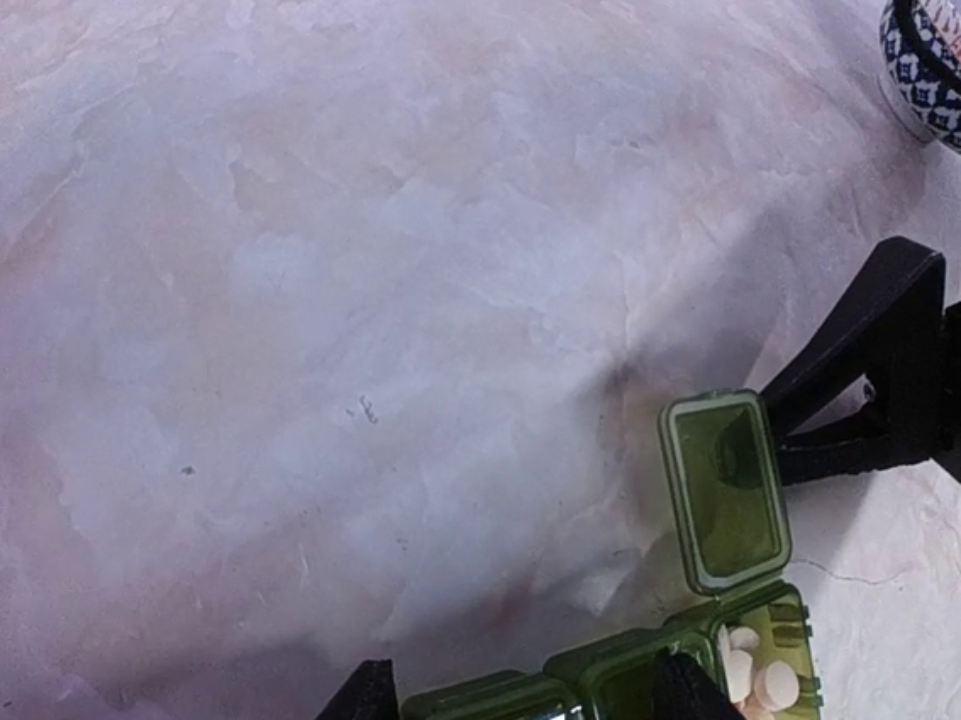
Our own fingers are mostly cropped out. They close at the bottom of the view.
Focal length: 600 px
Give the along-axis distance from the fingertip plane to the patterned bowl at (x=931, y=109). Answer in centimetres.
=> 19.1 cm
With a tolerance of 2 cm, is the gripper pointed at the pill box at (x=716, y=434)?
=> no
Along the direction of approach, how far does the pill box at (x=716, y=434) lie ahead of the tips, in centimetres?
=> 3.9 cm
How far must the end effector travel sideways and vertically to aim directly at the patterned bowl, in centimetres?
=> 19.8 cm to the right, 11.2 cm up
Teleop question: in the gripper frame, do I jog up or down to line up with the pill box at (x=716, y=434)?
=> up
